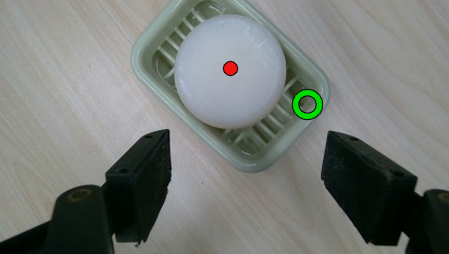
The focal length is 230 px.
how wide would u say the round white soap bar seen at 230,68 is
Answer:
2.5 inches.
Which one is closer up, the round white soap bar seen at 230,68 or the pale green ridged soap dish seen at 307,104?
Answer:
The round white soap bar.
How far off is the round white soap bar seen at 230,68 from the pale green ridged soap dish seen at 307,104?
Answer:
2.3 inches.
